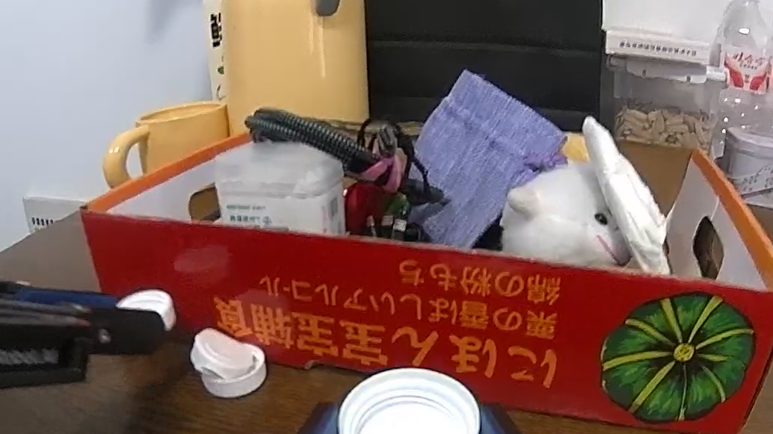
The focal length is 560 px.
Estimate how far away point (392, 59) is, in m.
0.568
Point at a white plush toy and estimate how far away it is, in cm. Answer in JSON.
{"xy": [558, 219], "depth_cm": 23.6}
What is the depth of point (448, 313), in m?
0.209
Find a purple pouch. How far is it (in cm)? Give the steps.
Position in the image: (480, 144)
Opposite edges: (426, 230), (523, 103)
Apparent span = sqrt((523 - 426)^2 + (230 - 103)^2) = 160 px
True span ≈ 8.9 cm
Depth = focal length * true span / apparent span = 560 * 8.9 / 160 = 31.1 cm
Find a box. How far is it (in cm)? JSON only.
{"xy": [621, 346], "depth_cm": 19.2}
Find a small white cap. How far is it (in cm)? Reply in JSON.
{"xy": [405, 424], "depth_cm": 14.1}
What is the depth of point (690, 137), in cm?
47.1
